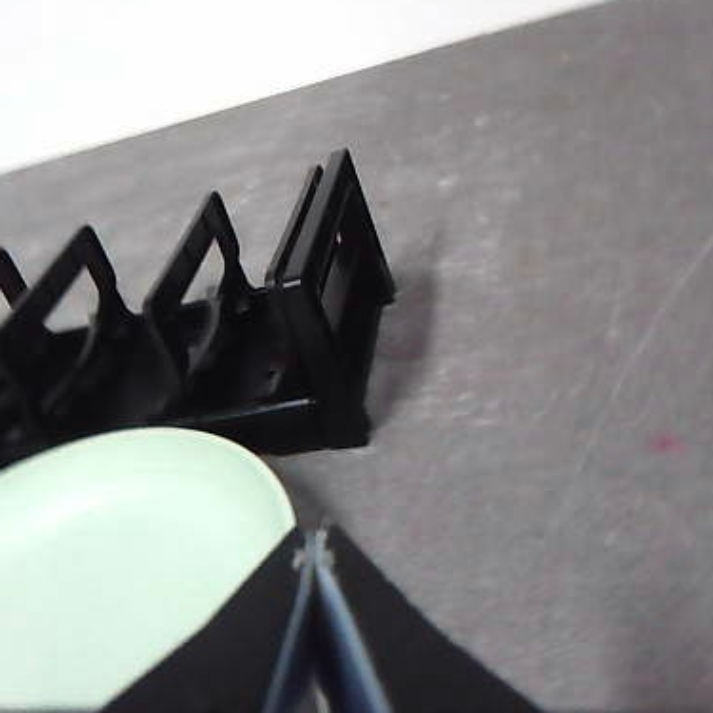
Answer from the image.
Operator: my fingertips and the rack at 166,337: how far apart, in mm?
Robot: ~230 mm.
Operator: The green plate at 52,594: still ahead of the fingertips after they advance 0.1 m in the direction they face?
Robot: Yes.
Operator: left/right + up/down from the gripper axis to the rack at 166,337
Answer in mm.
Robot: 60 mm to the left, then 35 mm down.
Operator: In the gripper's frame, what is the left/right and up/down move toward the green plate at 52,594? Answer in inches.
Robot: 4.0 in to the left, then 4.9 in down.
